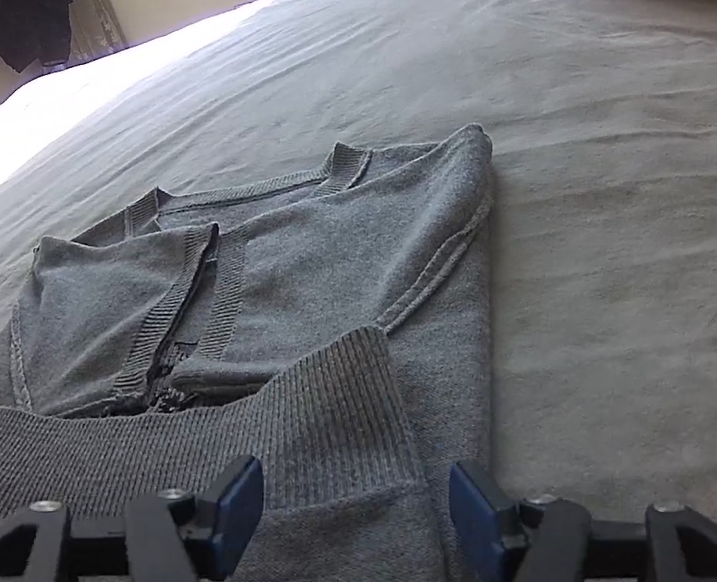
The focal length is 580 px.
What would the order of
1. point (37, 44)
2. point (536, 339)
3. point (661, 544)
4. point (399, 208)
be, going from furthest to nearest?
1. point (37, 44)
2. point (399, 208)
3. point (536, 339)
4. point (661, 544)

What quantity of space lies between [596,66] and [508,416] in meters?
0.356

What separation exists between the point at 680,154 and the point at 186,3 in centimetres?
247.6

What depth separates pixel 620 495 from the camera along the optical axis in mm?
159

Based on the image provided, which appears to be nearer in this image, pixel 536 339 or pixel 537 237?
pixel 536 339

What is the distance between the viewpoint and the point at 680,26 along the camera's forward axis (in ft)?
1.524

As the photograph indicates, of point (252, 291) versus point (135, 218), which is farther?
point (135, 218)

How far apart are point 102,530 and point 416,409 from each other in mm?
129

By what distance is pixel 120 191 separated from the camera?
502mm

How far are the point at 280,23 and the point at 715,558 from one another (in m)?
1.034

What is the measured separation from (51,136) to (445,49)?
25.68 inches

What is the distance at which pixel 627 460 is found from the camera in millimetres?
168

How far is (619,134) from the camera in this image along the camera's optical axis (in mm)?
330

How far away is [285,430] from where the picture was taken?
18.6cm

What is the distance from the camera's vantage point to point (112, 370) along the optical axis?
275 millimetres

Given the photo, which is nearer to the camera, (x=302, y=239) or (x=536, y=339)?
(x=536, y=339)

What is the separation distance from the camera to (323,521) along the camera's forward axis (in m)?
0.154

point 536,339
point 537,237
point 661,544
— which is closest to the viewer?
point 661,544

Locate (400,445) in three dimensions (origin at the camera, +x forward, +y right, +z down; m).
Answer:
(0.170, 0.013, 0.046)

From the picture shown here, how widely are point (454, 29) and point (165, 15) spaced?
214.6 cm

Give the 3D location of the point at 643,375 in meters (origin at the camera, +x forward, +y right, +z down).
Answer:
(0.193, 0.104, 0.030)

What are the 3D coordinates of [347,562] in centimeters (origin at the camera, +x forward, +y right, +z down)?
(14.4, -0.3, 7.3)

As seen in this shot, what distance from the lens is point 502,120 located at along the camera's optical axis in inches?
15.27
